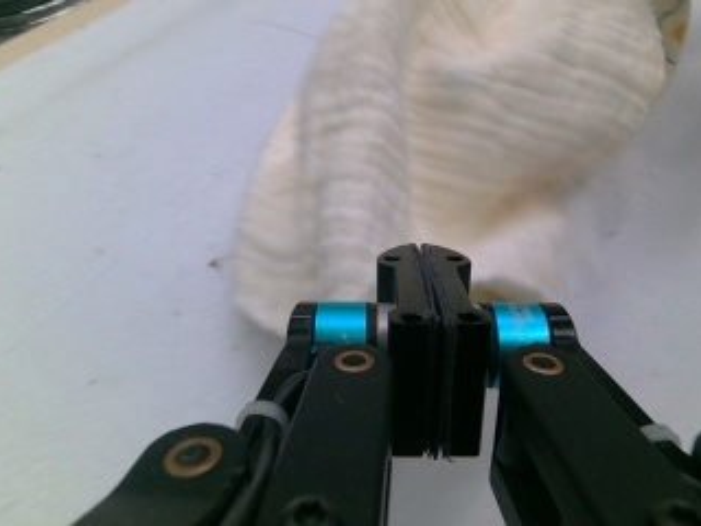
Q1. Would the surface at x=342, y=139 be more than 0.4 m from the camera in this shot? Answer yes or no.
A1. No

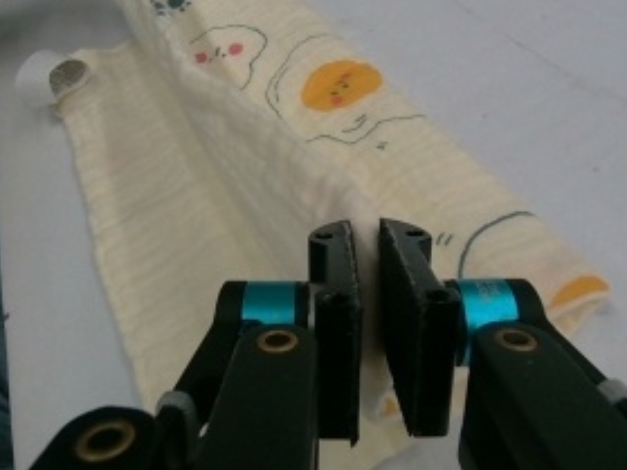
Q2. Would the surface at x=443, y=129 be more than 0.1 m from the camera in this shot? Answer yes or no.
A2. Yes

